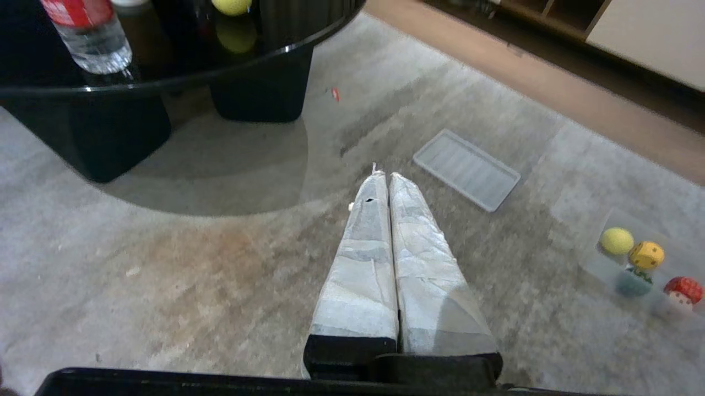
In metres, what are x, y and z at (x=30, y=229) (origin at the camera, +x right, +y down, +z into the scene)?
(-0.708, 0.052, 0.781)

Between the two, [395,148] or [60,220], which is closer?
[60,220]

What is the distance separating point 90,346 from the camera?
2.147 feet

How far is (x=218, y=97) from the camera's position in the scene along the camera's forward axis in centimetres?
97.7

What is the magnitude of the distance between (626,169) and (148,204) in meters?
1.376

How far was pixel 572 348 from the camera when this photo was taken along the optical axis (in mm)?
748

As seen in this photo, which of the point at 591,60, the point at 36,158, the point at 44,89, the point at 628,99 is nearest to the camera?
the point at 44,89

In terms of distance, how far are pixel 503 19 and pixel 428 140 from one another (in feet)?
3.243

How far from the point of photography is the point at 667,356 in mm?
760

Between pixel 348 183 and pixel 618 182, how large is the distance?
0.821 m

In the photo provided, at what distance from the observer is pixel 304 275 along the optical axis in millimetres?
783

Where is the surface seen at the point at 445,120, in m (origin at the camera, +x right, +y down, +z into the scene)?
(0.301, -0.273, 1.151)

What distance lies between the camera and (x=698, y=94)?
137.8 cm

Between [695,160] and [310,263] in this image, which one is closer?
[310,263]

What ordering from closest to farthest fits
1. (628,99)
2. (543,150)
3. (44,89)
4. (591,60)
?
(44,89)
(543,150)
(628,99)
(591,60)

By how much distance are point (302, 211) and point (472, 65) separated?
95.4cm

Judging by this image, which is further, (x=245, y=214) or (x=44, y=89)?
(x=245, y=214)

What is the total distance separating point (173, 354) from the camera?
66.2 centimetres

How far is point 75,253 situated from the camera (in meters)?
0.757

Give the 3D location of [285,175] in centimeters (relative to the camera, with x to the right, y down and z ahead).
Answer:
(-17.6, -7.8, 94.6)

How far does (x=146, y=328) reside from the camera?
68.4cm

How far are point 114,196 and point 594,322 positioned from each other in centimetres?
114.7

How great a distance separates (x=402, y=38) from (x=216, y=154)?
92.5 centimetres
